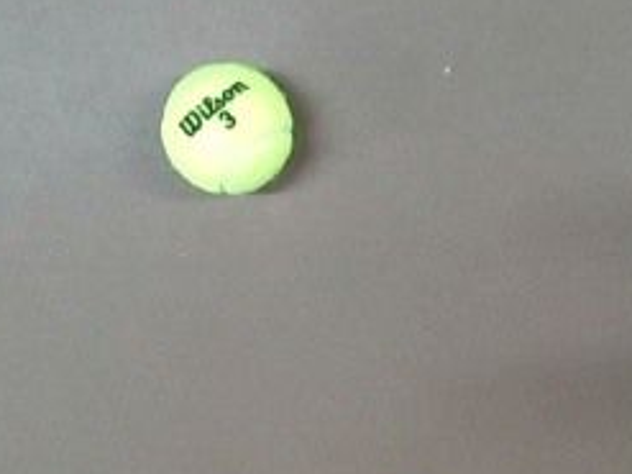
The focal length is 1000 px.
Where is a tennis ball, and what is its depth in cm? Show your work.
Location: (226, 126)
Edges: (162, 129), (290, 129)
Size in the image = 290 - 162 = 128 px
True size ≈ 6.5 cm
Depth = focal length · true size / size in the image = 1000 · 6.5 / 128 = 50.8 cm
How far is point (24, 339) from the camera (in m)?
0.59
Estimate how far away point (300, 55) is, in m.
0.55
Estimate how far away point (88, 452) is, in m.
0.60
